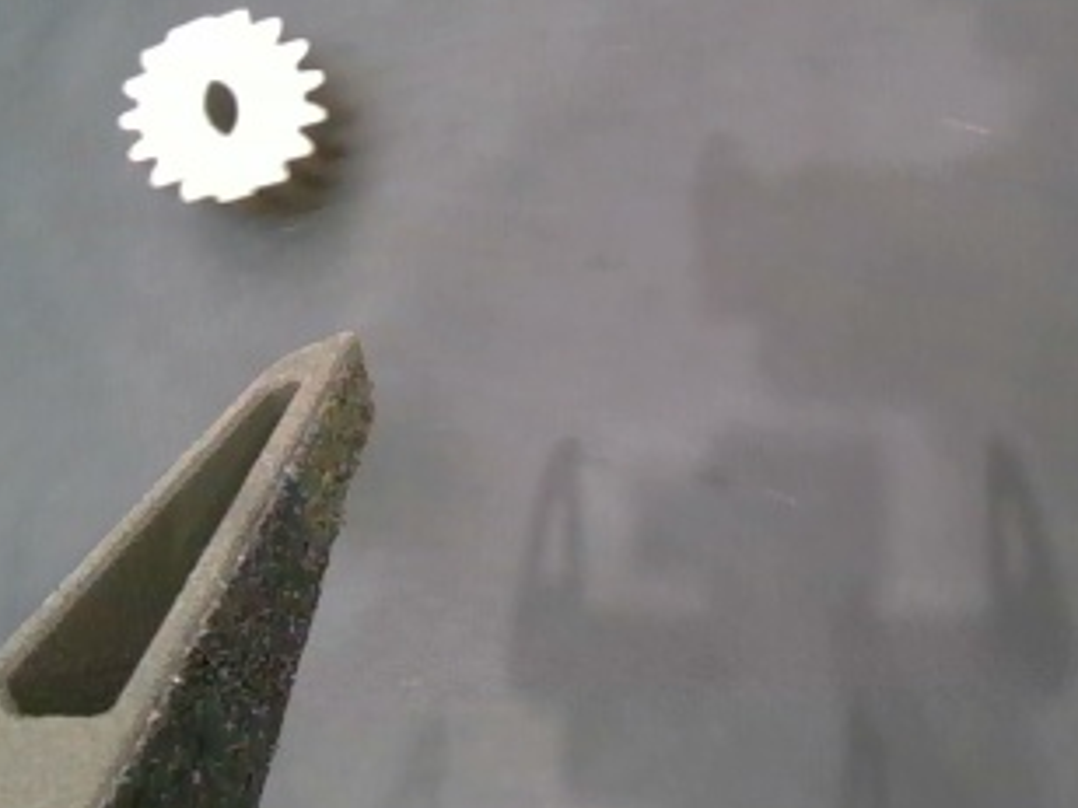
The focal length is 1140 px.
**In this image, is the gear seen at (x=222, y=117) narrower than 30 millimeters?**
no

